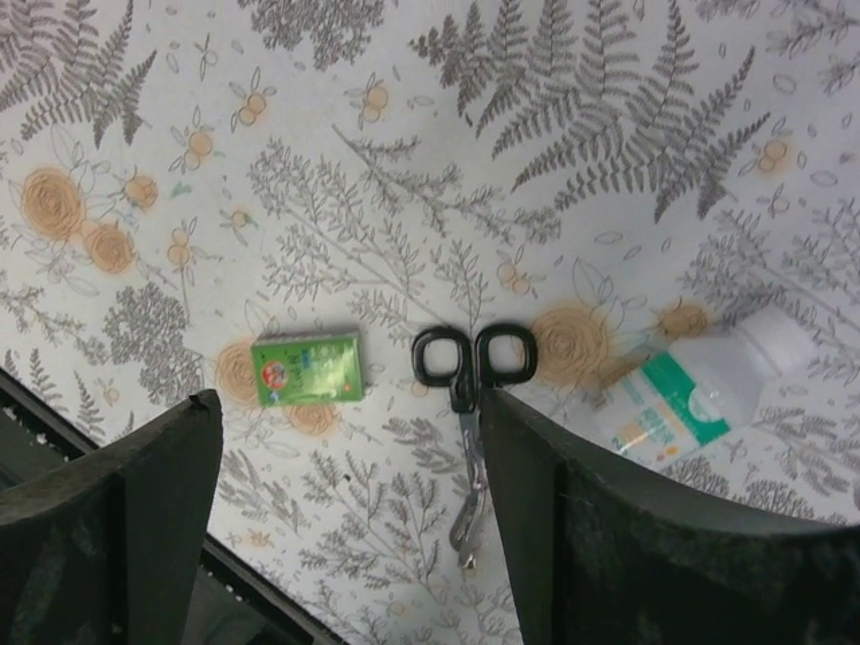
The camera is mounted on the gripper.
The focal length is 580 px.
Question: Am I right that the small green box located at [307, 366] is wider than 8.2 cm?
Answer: No.

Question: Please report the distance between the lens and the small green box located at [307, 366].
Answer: About 30.6 cm.

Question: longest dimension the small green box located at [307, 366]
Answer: About 5.7 cm.

